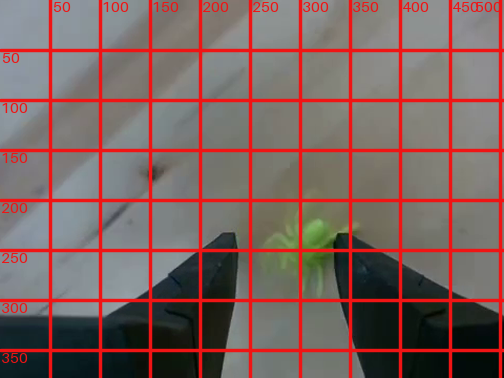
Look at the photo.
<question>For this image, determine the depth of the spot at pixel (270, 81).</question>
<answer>10.1 cm.</answer>
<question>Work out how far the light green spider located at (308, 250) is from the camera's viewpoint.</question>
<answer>It's roughly 11.2 cm from the lens.</answer>
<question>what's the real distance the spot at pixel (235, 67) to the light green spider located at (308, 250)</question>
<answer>The distance is about 6.2 cm.</answer>
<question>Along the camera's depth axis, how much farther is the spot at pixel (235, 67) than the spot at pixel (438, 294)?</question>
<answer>Roughly 3.5 cm farther from the camera.</answer>
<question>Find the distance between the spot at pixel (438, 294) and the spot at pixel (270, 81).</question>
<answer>The distance is about 7.1 cm.</answer>
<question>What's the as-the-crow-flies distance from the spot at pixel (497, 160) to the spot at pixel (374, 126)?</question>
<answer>3.9 cm or so.</answer>
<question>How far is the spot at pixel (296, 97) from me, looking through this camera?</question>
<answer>The depth is 10.2 cm.</answer>
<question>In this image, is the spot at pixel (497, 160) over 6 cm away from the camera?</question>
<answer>yes</answer>
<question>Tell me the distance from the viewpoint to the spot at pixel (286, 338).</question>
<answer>12.0 cm.</answer>
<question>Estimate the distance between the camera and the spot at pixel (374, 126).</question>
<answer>Approximately 10.2 cm.</answer>
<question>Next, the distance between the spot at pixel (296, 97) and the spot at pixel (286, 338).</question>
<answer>8.2 cm or so.</answer>
